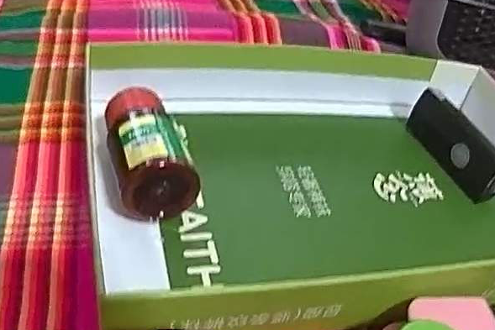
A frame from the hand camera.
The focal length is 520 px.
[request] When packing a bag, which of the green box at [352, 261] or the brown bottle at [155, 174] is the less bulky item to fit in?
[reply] the brown bottle
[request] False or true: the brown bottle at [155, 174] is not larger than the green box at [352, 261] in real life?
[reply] true
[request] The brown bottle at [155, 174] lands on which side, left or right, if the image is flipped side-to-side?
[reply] right
